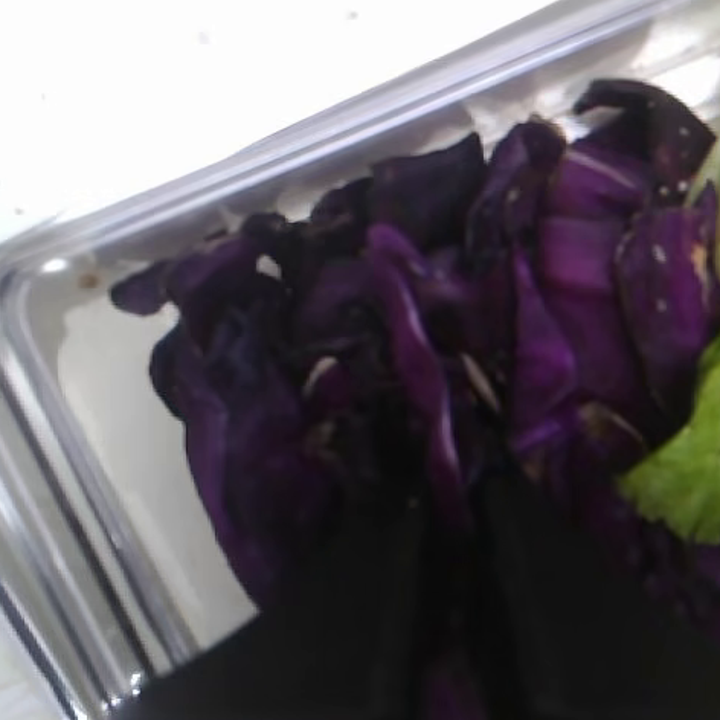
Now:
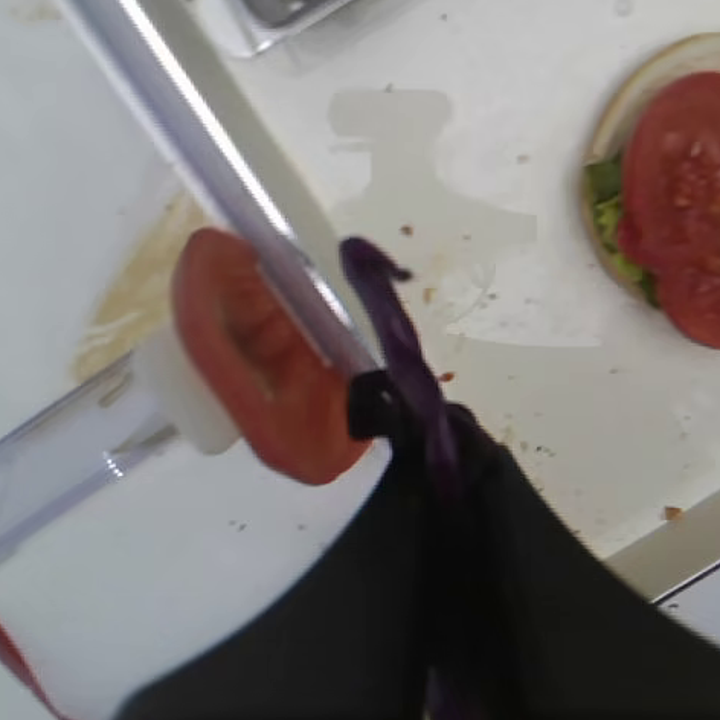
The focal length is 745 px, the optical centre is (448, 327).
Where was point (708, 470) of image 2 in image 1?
out of view
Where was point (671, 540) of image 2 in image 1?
out of view
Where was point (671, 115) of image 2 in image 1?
out of view
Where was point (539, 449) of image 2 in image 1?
out of view
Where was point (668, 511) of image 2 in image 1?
out of view
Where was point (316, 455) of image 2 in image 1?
out of view
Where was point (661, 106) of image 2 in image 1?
out of view
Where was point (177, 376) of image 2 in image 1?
out of view
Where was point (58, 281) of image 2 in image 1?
out of view
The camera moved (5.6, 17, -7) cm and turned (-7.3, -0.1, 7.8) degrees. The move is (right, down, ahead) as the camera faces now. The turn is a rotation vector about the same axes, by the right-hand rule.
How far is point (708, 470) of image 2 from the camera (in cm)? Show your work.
In image 1: out of view, so can't triangulate
Estimated depth ≈ 28.7 cm
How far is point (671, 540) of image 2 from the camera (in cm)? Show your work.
In image 1: out of view, so can't triangulate
Estimated depth ≈ 29.1 cm
